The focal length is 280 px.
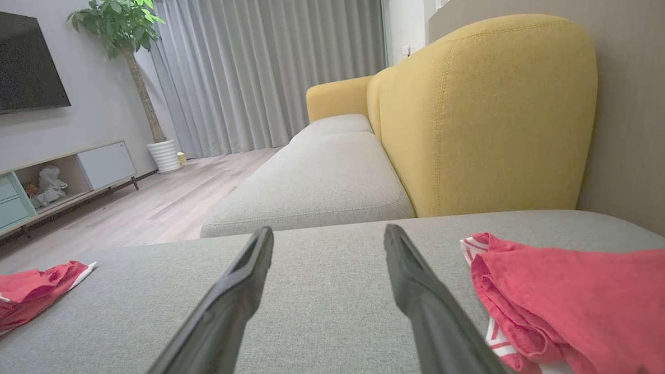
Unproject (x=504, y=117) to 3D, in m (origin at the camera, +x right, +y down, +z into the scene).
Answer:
(0.303, -0.122, 0.503)

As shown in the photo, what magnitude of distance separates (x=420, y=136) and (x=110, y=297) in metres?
0.61

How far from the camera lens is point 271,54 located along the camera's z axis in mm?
3624

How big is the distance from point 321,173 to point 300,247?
44.3 cm

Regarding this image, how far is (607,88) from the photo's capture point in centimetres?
49.9

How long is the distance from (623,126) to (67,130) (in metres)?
3.51

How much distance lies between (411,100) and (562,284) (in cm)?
54.1

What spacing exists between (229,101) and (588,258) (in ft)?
13.52

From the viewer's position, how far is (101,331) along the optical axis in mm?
290

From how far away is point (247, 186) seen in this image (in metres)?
0.86

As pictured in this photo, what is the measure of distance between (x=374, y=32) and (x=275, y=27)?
1216 millimetres

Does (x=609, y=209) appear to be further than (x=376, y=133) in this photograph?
No

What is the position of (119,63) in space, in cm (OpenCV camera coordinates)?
(-240.9, -140.0, 311.2)

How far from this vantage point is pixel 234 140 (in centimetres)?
400.9

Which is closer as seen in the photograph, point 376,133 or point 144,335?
point 144,335

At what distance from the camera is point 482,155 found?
1.734ft

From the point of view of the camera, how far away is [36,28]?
2.19 metres

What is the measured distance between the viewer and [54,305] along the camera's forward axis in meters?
0.36

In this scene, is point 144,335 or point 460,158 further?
point 460,158

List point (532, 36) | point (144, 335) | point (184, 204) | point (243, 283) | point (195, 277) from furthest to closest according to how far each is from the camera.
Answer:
point (184, 204), point (532, 36), point (195, 277), point (144, 335), point (243, 283)

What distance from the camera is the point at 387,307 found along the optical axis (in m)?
0.27

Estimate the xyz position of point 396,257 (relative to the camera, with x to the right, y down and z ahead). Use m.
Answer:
(0.021, 0.023, 0.090)

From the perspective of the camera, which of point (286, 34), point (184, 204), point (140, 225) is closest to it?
point (140, 225)
